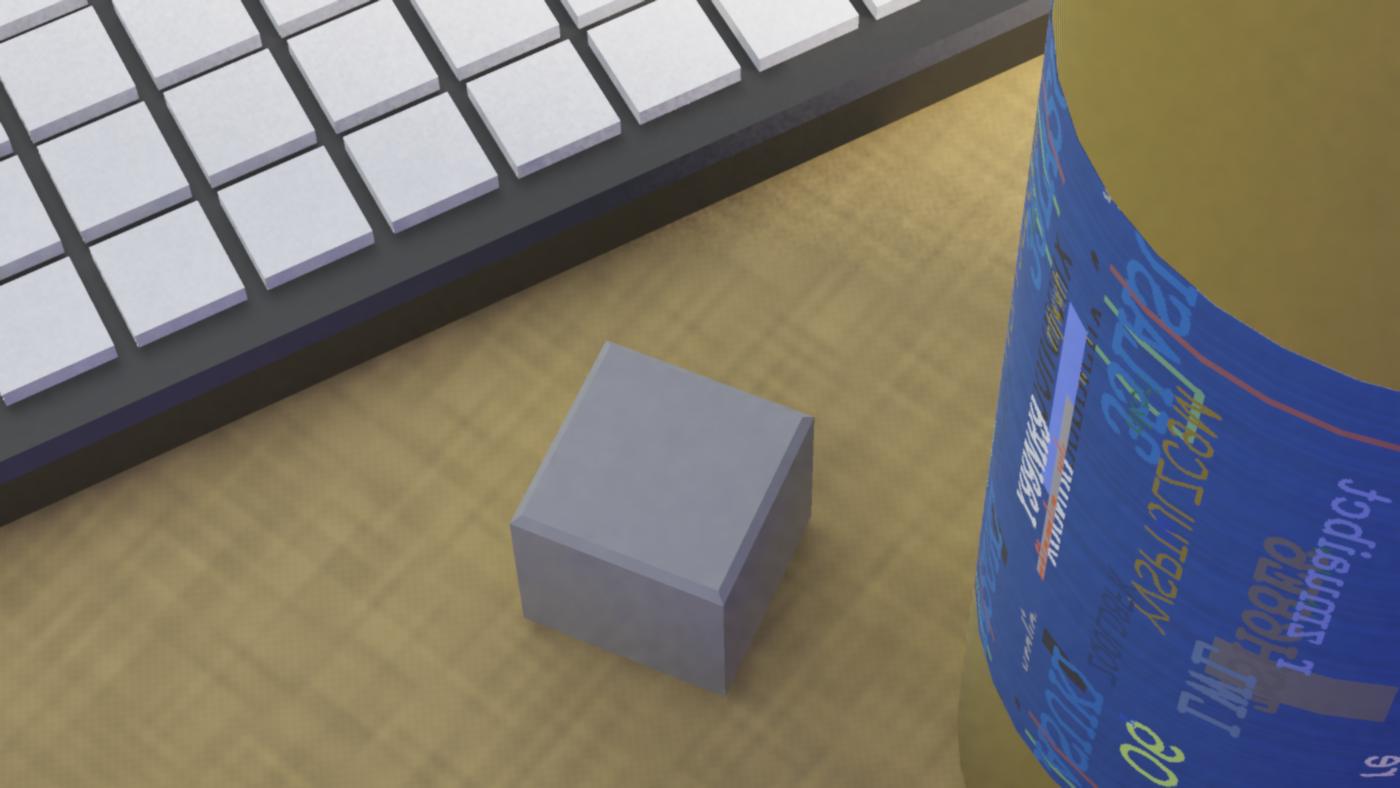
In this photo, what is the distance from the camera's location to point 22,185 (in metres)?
0.422

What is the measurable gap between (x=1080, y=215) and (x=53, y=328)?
18.6 cm

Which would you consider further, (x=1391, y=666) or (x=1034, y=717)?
(x=1034, y=717)

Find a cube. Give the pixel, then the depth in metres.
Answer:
(664, 517), 0.381 metres

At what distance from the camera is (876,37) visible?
1.431ft

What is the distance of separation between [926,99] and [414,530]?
9.8cm

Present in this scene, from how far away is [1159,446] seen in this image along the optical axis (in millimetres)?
277

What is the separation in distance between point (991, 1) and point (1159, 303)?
0.185 m

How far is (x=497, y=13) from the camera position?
436 mm

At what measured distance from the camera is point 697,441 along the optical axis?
38.6 cm

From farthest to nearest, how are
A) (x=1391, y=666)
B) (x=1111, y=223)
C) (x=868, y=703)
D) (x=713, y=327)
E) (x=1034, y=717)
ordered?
(x=713, y=327) > (x=868, y=703) > (x=1034, y=717) > (x=1391, y=666) > (x=1111, y=223)

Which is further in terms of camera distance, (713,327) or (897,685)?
(713,327)

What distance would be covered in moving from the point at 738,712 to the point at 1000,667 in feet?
0.188

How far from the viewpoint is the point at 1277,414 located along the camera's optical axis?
259 millimetres

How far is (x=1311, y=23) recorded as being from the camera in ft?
0.721

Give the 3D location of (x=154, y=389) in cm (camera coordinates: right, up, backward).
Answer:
(-7.3, 0.1, -40.9)

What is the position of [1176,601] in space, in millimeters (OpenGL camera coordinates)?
(46, -20, -296)

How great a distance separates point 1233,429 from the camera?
266mm
